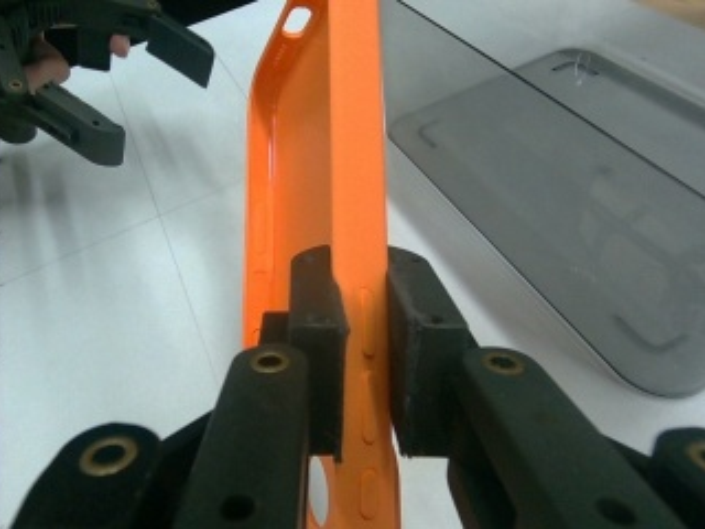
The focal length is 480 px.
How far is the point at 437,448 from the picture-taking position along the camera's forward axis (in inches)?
3.11

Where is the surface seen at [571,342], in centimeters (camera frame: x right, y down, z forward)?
(9.6, 3.5, 22.0)

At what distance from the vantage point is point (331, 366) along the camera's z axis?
7.5 cm

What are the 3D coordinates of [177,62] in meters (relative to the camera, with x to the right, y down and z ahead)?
(-0.100, -0.115, 0.265)

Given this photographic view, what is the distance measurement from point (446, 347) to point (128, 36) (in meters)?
0.269

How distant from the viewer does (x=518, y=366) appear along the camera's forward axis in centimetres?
7.0

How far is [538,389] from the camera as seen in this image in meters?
0.065

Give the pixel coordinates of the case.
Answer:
(320, 166)

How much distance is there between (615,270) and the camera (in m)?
0.182

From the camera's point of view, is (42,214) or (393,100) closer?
(393,100)

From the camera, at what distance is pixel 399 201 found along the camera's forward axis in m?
0.284

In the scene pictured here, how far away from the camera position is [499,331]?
22.8 centimetres

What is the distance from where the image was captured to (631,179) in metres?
0.154

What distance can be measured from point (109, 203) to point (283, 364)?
29.4 cm

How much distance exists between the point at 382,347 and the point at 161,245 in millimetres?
230

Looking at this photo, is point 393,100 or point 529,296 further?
point 393,100

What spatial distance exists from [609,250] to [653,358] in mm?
46

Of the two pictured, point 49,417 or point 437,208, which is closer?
point 49,417
